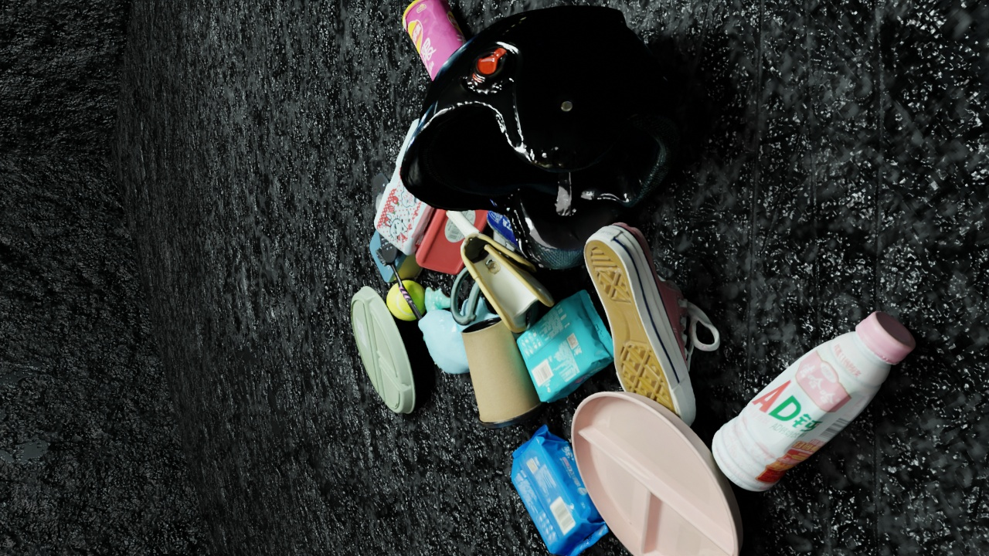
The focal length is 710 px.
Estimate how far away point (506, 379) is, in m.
0.875
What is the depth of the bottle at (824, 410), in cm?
61.4
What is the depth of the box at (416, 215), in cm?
98.0
